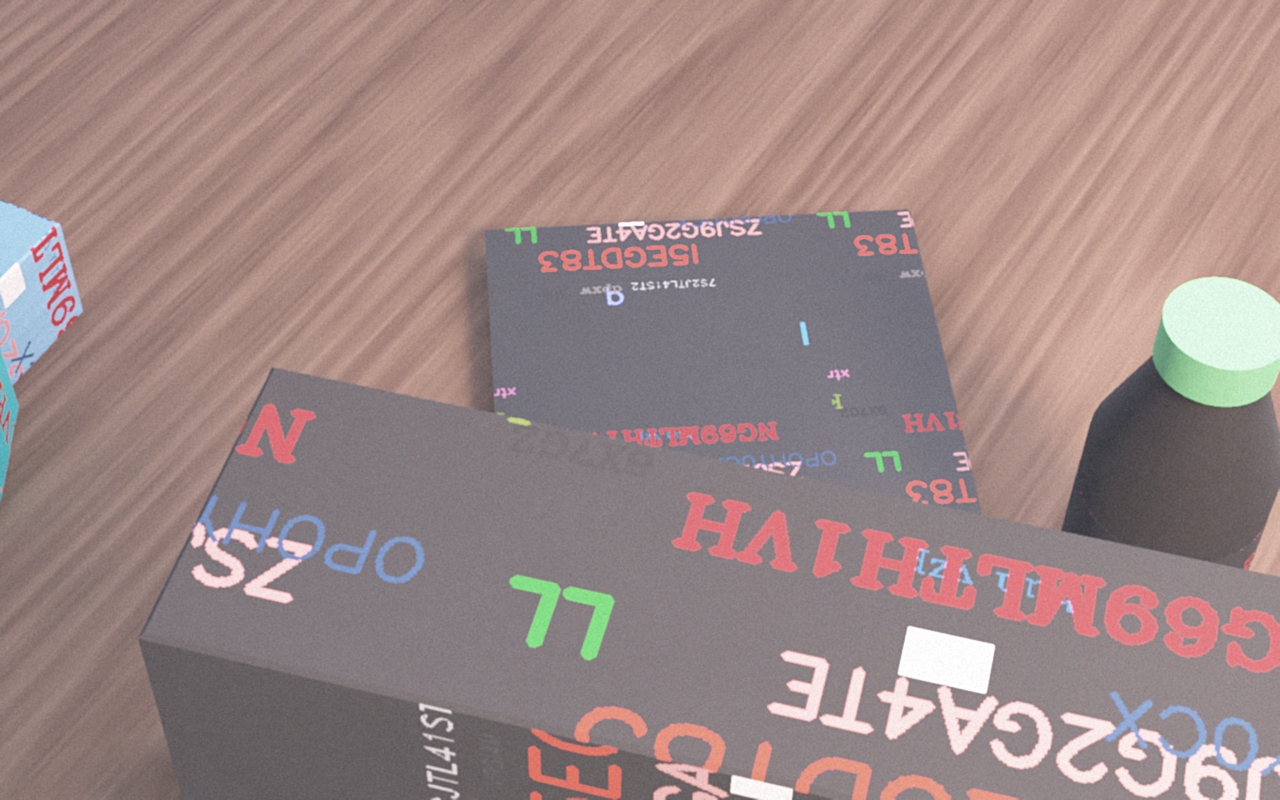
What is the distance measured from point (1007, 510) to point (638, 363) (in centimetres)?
12.4

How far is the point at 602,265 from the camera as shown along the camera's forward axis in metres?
0.72

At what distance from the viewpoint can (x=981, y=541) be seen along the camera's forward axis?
31.0 cm

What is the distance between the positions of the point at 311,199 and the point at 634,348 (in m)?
0.14

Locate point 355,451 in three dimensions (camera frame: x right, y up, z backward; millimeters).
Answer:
(-42, -8, -319)

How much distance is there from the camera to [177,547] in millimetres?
660

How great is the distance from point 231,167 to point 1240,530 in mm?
388

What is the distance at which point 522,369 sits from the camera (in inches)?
27.14

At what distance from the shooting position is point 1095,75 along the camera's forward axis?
808 millimetres

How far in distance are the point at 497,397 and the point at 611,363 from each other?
38 millimetres

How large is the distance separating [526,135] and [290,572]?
492 millimetres

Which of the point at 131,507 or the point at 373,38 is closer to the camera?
the point at 131,507

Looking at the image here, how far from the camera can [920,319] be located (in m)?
0.71

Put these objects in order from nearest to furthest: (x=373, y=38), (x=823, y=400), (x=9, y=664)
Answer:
(x=9, y=664) → (x=823, y=400) → (x=373, y=38)

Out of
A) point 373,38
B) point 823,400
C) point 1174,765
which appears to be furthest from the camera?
point 373,38

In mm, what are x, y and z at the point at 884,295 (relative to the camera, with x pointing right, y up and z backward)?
(80, 34, -713)

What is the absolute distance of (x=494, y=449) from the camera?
1.048ft

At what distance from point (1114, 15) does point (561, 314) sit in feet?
0.88

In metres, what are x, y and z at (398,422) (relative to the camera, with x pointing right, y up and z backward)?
(-0.036, -0.003, -0.323)

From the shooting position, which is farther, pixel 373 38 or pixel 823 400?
pixel 373 38

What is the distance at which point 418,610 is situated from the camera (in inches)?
11.84

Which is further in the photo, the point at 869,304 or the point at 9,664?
the point at 869,304

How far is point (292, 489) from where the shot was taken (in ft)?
1.03
